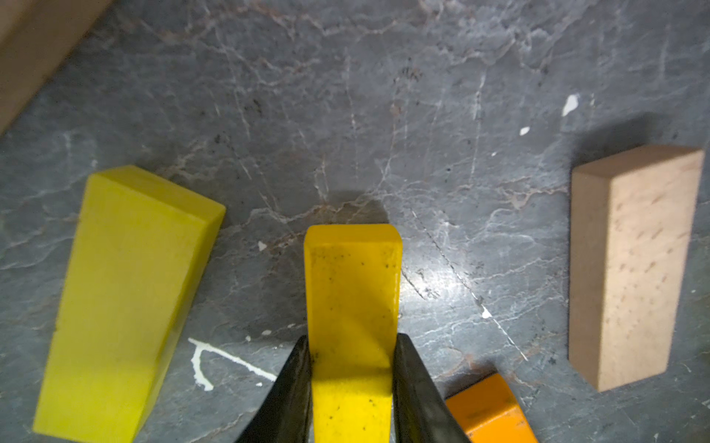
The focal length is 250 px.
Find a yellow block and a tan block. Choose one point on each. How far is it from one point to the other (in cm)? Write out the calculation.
Yellow block: at (352, 284), depth ≈ 7.0 cm
Tan block: at (634, 264), depth ≈ 8.3 cm
Gap in the image plane ≈ 9.4 cm
Depth gap = 8.3 − 7.0 = 1.3 cm
Distance = √(gap in the image plane² + depth gap²) = √(9.4² + 1.3²) = 9.5 cm
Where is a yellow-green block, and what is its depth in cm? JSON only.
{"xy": [127, 303], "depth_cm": 7.3}
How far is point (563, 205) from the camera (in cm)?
9.0
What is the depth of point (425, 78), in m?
0.073
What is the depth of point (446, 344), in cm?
10.5
